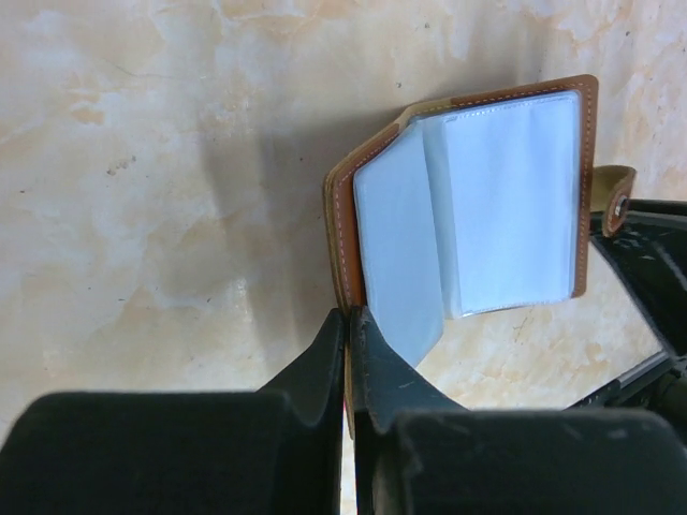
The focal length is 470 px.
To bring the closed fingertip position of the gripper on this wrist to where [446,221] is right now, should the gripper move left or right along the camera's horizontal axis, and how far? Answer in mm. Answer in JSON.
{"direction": "right", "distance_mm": 40}

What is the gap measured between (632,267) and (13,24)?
0.818 ft

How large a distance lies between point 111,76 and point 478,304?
16.8 centimetres

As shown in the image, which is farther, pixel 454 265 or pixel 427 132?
pixel 454 265

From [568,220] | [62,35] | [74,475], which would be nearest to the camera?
[74,475]

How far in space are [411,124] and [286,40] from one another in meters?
0.06

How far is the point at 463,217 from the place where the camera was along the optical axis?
0.638 ft

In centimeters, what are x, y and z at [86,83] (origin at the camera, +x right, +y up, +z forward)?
(-6.8, 4.6, 12.3)

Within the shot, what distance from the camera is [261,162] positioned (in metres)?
0.16

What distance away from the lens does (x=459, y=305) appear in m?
0.21

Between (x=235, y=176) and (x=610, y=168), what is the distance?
0.16 meters

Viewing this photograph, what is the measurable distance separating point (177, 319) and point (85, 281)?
1.23 inches

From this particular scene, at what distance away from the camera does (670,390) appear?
1.375 feet

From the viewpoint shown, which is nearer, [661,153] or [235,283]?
[235,283]

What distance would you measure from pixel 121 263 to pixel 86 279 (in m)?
0.01

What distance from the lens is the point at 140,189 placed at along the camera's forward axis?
13.8cm

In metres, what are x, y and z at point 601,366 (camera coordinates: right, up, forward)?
(0.210, -0.089, 0.371)

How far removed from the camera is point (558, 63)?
0.768ft

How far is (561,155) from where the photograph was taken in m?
0.19

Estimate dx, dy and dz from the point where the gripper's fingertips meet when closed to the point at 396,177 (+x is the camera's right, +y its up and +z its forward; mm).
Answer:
(16, 47, 13)

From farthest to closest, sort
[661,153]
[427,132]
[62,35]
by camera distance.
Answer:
[661,153] → [427,132] → [62,35]

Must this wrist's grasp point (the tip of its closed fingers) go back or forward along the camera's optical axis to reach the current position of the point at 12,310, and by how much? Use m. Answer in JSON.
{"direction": "back", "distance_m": 0.021}

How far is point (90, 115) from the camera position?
0.414 ft

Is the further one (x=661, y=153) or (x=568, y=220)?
(x=661, y=153)

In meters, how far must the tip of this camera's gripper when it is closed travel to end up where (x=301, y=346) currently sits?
0.05

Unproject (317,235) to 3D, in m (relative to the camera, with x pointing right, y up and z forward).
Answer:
(-0.010, 0.008, 0.179)

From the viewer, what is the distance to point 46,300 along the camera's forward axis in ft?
0.43
